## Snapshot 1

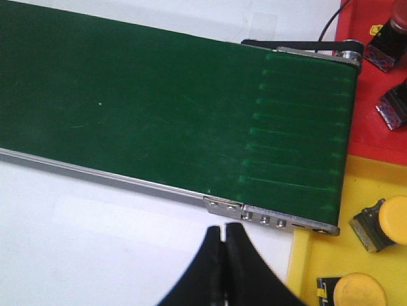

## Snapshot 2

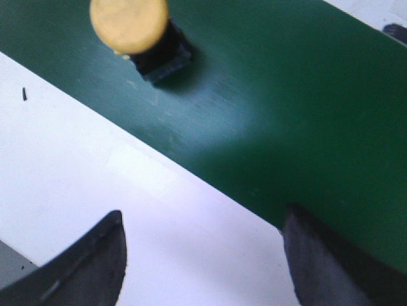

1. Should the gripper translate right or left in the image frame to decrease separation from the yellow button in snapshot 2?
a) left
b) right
a
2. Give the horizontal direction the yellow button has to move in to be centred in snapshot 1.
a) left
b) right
a
